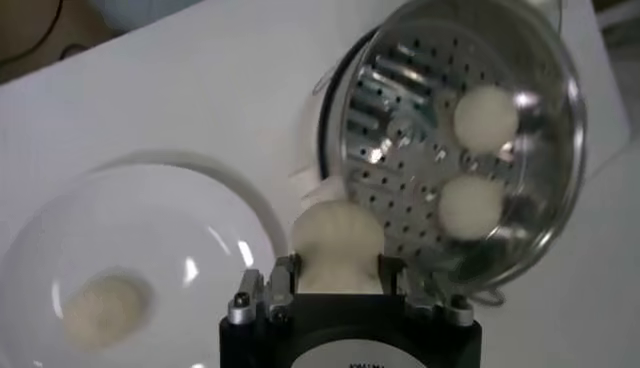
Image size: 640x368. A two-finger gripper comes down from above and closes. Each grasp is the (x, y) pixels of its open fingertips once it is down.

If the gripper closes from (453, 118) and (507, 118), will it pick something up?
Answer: Yes

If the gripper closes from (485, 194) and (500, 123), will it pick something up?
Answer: No

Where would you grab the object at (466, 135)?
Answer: [[484, 81], [485, 156]]

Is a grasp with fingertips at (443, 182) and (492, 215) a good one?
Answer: Yes

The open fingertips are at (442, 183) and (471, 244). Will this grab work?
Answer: No

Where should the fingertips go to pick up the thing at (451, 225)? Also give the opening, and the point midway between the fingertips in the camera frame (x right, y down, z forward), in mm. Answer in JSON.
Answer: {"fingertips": [[446, 235], [484, 174]], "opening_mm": 89, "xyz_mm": [168, 20, 392]}

